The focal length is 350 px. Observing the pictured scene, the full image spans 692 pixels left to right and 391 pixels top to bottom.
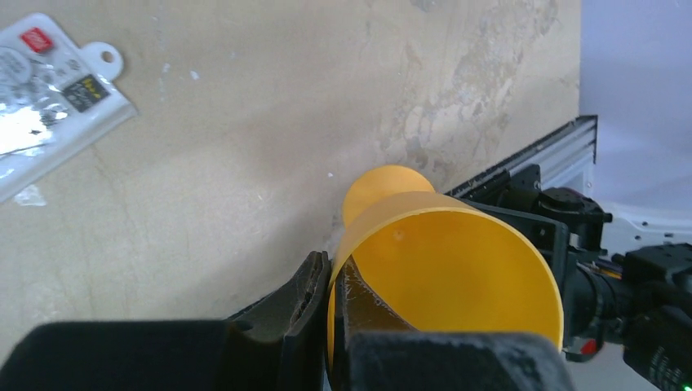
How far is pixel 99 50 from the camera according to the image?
9.95 inches

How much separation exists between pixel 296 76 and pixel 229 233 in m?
0.17

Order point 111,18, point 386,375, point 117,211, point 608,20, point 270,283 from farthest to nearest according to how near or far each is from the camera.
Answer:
point 608,20 > point 270,283 > point 117,211 > point 111,18 > point 386,375

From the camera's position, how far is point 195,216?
321 millimetres

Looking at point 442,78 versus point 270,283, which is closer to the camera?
point 270,283

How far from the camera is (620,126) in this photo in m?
0.63

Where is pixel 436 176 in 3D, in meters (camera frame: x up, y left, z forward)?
(0.031, -0.116, 0.482)

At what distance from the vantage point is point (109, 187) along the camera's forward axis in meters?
0.28

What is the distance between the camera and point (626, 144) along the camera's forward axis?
25.04 inches

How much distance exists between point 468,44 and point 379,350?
0.50 m

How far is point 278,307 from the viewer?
3.31 inches

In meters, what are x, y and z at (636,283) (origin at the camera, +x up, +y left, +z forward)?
(-0.074, -0.248, 0.302)

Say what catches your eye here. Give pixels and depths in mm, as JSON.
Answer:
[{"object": "bowl", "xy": [458, 260], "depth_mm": 158}]

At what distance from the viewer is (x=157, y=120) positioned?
0.29m

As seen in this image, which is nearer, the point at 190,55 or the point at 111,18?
the point at 111,18

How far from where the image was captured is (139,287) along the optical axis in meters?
0.31

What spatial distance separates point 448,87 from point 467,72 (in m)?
0.04

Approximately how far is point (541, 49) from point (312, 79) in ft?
1.32
